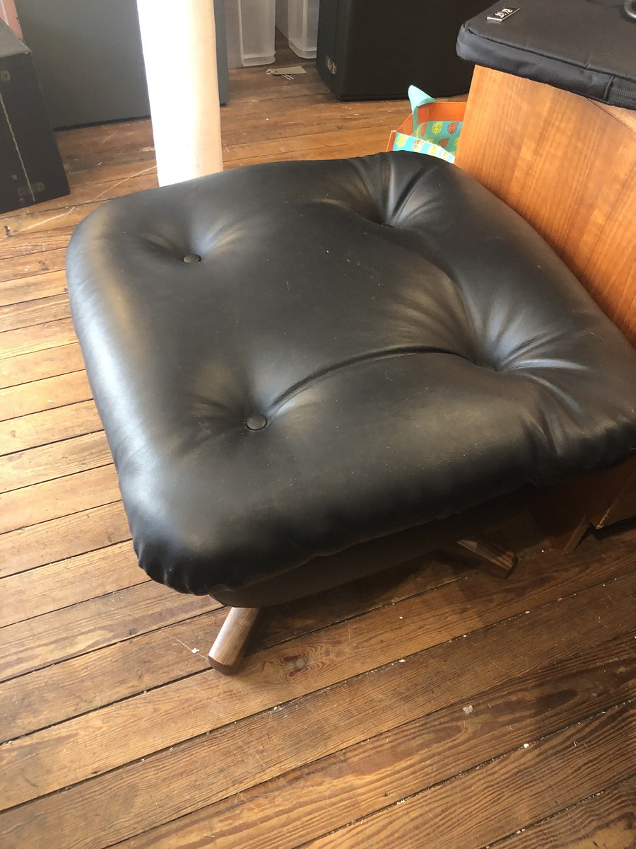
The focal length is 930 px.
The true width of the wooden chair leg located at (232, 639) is 0.04 m.
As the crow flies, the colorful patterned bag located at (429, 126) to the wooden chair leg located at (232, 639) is 1.04 m.
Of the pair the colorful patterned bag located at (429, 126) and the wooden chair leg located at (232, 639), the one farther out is the colorful patterned bag.
